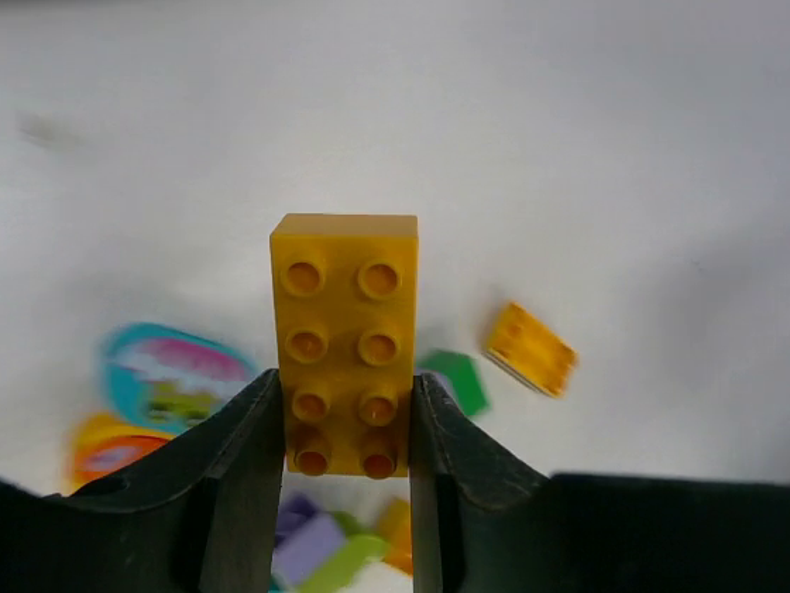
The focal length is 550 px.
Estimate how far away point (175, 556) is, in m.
0.064
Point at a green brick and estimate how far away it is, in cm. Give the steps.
Position in the image: (457, 366)
Opposite edges: (431, 351), (489, 405)
Apparent span = sqrt((489 - 431)^2 + (405 - 351)^2) = 79 px
Real span: about 4.1 cm
Depth = focal length * real span / apparent span = 550 * 4.1 / 79 = 28.5 cm
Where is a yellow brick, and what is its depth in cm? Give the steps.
Position in the image: (344, 270)
Opposite edges: (278, 345), (412, 345)
Apparent span = 412 - 278 = 134 px
Real span: about 3.1 cm
Depth = focal length * real span / apparent span = 550 * 3.1 / 134 = 12.7 cm
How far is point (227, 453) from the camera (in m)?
0.091
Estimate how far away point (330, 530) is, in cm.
24.8
